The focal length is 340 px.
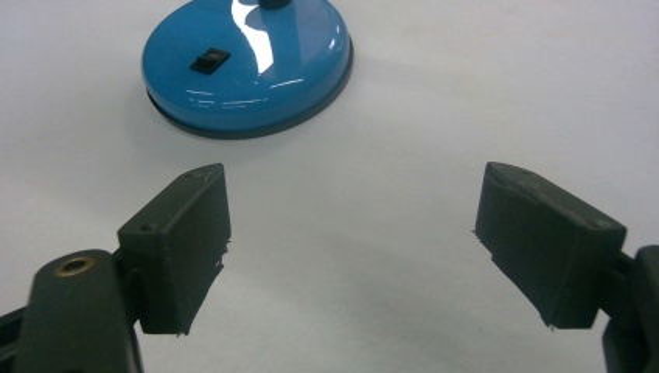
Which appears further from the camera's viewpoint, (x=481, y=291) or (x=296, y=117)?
(x=296, y=117)

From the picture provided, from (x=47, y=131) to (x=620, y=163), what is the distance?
0.340m

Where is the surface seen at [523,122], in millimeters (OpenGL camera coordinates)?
(114, 38, -197)

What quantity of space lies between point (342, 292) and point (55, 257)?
144 millimetres

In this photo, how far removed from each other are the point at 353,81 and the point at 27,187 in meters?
0.205

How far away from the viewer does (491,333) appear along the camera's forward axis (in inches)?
5.37

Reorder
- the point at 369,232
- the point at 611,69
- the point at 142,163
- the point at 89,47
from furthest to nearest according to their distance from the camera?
1. the point at 89,47
2. the point at 611,69
3. the point at 142,163
4. the point at 369,232

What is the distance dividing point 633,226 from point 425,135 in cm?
10.7

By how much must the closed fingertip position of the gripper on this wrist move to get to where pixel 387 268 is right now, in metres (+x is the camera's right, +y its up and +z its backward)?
(0.018, -0.031, -0.042)

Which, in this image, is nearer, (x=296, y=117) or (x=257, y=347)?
(x=257, y=347)

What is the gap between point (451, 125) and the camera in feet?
0.652

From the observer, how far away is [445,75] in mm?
222

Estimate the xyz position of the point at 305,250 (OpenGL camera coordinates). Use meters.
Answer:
(-0.011, -0.031, -0.161)

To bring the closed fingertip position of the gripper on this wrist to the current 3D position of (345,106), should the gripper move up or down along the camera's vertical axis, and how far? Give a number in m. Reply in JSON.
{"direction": "up", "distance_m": 0.057}

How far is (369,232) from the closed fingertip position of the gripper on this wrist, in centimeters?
5.5

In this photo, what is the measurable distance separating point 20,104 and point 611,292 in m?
0.327

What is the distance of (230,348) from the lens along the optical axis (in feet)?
0.455

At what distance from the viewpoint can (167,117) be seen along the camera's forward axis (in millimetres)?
212

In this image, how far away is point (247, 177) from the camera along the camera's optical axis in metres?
0.186

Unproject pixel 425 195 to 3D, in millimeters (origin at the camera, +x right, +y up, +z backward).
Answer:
(49, -5, -174)

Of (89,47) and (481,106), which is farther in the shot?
(89,47)

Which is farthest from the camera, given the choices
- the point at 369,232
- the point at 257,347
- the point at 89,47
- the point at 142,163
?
the point at 89,47

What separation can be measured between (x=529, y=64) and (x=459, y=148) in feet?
0.302

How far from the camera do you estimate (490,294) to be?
145mm

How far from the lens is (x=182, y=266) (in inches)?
2.84

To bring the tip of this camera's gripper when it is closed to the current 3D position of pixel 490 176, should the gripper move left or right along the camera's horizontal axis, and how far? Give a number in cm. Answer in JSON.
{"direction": "right", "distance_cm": 3.5}

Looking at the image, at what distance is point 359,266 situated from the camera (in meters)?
0.155
